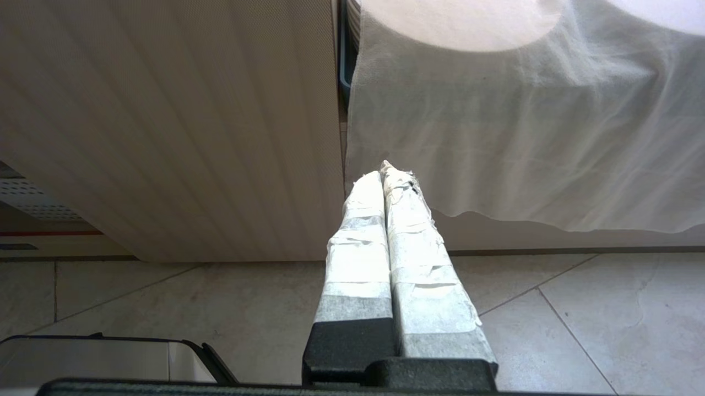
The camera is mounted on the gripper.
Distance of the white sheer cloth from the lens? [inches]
15
